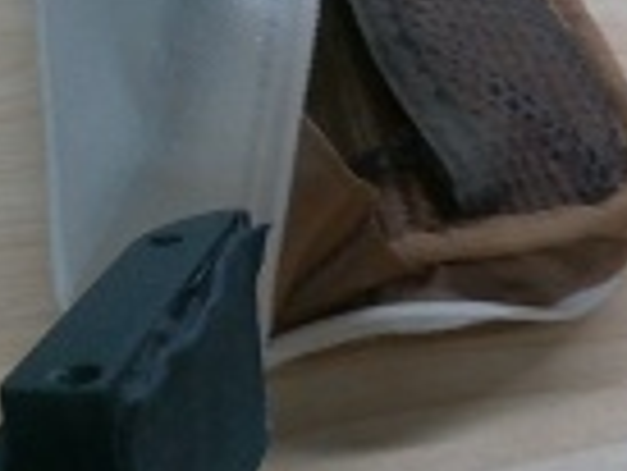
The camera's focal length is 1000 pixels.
Q: Give me the range from the camera to the spot at (400, 404). Give it in mm.
A: 201 millimeters
Q: Of the case at (487, 48) and the spot at (231, 43), which has the smaller depth?
A: the spot at (231, 43)
Q: How far does the spot at (395, 372) lie from the point of view of this shot? Give it in mm.
A: 206 millimeters
Q: What's the spatial distance between the case at (487, 48) and the spot at (6, 244)? Give it in mm.
A: 110 millimeters
Q: Which of these two is further from the camera: the spot at (6, 244), the spot at (359, 468)?
A: the spot at (6, 244)
Q: Is the spot at (61, 354) at less than 40 millimeters from the camera? (Y/N)
A: N
Q: Estimate the true distance between the spot at (231, 43) and the spot at (491, 180). Give it in mm.
A: 65 millimeters
